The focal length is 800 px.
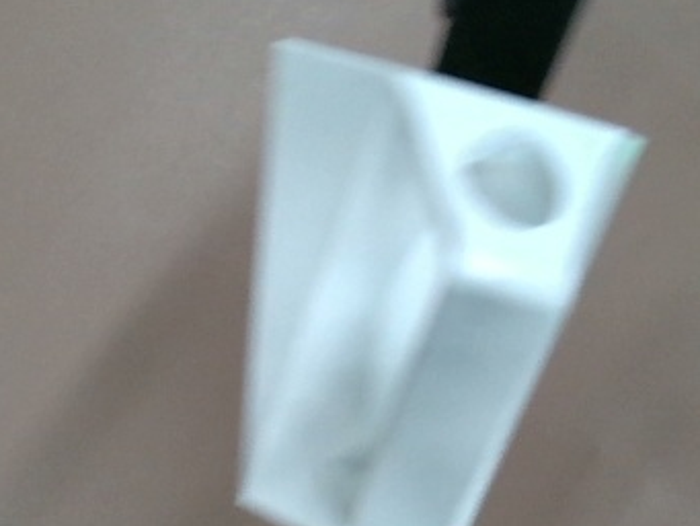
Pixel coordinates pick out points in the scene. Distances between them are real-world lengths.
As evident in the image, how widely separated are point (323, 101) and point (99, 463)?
1.447 ft

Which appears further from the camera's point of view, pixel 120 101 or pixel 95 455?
pixel 120 101

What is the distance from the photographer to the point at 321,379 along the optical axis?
0.231m

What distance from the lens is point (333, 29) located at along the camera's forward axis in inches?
27.35

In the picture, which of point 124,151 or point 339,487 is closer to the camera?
point 339,487

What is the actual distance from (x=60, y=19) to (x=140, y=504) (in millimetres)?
382

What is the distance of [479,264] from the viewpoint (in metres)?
0.187

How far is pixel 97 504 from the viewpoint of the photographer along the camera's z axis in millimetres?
584

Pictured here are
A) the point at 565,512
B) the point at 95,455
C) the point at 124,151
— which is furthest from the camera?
the point at 565,512

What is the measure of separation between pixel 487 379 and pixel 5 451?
485 mm

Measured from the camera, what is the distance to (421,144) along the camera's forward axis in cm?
20.8

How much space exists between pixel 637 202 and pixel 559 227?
0.595 meters

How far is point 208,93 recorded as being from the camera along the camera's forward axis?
2.156 feet

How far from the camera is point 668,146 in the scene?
767 mm

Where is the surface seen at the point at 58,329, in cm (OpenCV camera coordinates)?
(-22.0, 5.1, 59.7)

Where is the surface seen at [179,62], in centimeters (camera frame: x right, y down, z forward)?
(-13.8, -16.1, 65.5)

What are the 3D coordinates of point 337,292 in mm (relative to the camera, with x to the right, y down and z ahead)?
(-4, 9, 228)

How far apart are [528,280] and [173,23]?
0.543 m

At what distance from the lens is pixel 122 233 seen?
621mm

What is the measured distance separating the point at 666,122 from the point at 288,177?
0.621 metres

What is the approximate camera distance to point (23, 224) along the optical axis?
1.979ft

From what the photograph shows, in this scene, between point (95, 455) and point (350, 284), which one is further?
point (95, 455)

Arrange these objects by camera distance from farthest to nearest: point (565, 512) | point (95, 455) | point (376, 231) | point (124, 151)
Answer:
point (565, 512), point (124, 151), point (95, 455), point (376, 231)
